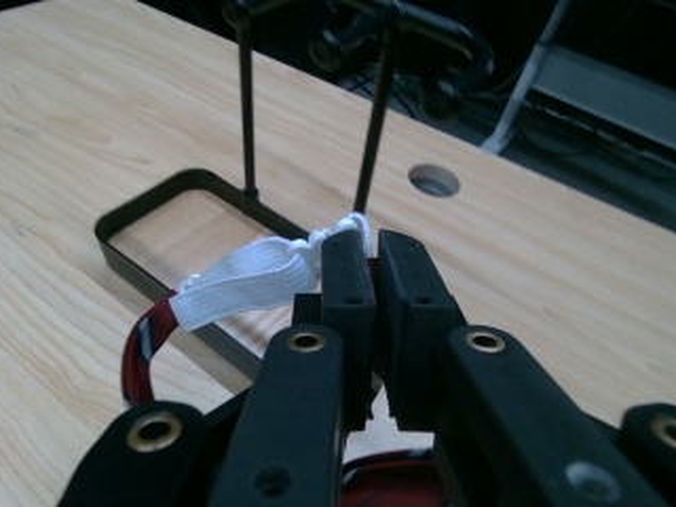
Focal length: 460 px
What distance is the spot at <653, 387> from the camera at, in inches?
12.2 inches
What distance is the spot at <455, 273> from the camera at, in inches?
13.9 inches
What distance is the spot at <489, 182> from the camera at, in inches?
17.3 inches
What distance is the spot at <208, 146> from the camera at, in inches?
16.5 inches
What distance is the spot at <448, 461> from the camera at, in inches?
2.8 inches
